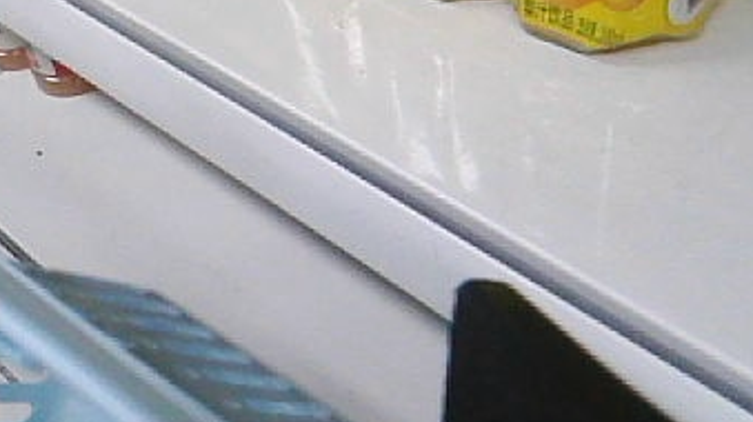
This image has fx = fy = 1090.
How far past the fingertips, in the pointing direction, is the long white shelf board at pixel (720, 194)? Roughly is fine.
18 cm
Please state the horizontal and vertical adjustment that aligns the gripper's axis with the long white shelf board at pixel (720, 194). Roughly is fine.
Right 15 cm, down 7 cm
